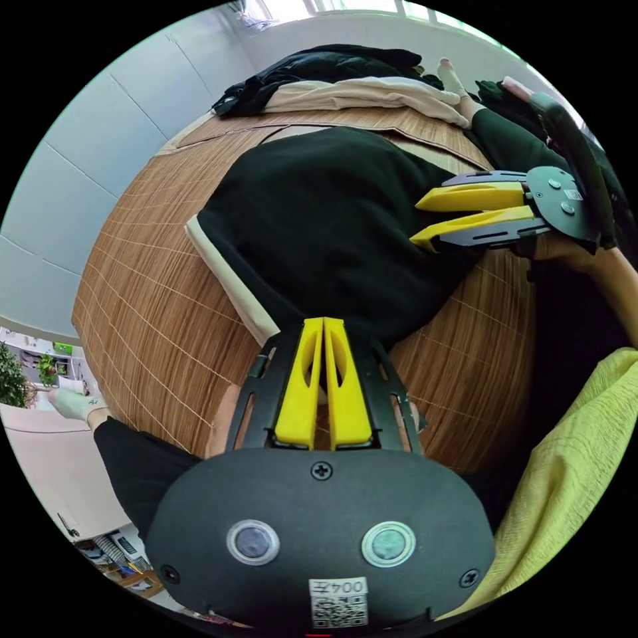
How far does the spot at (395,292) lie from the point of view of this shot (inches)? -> About 6.7 inches.
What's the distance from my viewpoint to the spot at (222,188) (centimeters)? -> Approximately 19.3 centimeters.
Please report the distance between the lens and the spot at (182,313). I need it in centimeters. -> The spot at (182,313) sits about 23.8 centimeters away.
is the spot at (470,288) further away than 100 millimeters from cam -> Yes.
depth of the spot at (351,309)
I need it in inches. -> Estimated at 6.9 inches.
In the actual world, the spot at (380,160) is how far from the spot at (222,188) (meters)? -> Somewhere around 0.210 meters.
